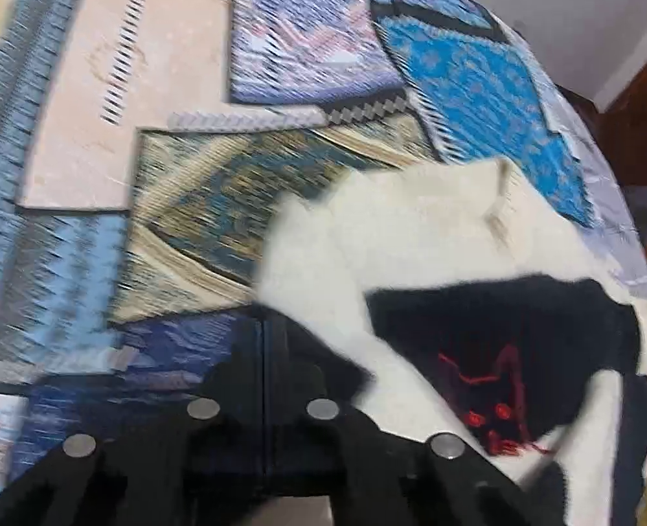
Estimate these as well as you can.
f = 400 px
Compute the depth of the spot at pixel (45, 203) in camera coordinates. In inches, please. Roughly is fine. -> Its depth is about 10 in.
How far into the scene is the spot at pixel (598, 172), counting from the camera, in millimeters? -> I'd say 485 mm.
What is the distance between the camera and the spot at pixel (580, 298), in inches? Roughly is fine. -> Maybe 10 in.
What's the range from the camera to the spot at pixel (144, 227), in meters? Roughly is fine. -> 0.26 m, roughly.
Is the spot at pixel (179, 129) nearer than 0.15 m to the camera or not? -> no
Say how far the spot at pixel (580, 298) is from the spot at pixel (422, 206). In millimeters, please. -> They're about 141 mm apart.
